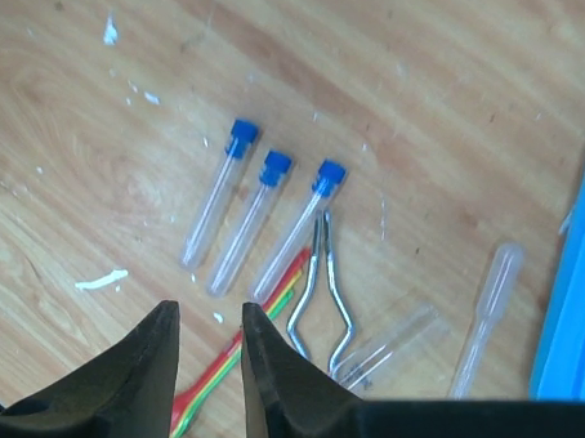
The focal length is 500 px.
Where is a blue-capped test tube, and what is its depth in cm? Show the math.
Position in the image: (244, 132)
Edges: (188, 269), (249, 121)
Size in the image = √((249 − 188)² + (269 − 121)²) = 160 px
Real size ≈ 8.7 cm
Depth = focal length × real size / size in the image = 500 × 8.7 / 160 = 27.2 cm
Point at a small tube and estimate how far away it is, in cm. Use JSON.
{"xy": [508, 263], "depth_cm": 24.4}
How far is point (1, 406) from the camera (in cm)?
32.0
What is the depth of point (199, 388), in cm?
28.3
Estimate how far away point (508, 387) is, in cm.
25.6
